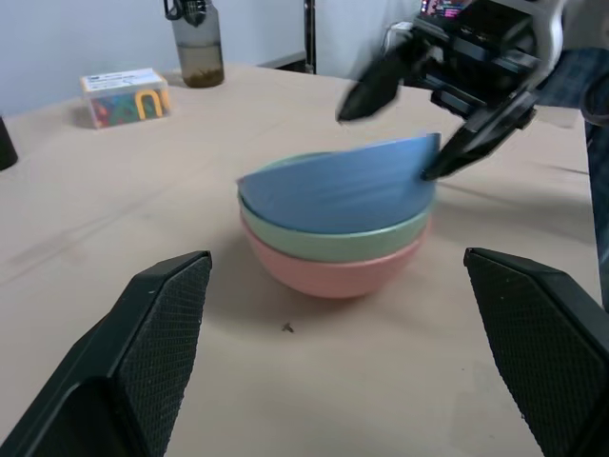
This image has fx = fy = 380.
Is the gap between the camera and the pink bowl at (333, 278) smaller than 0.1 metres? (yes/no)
no
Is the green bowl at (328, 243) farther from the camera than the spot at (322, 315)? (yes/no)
no
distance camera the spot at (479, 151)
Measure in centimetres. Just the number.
21.7
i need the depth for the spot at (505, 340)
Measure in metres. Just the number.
0.083
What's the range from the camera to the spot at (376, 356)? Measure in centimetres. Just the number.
22.2
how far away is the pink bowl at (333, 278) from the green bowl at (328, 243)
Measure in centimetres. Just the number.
2.6
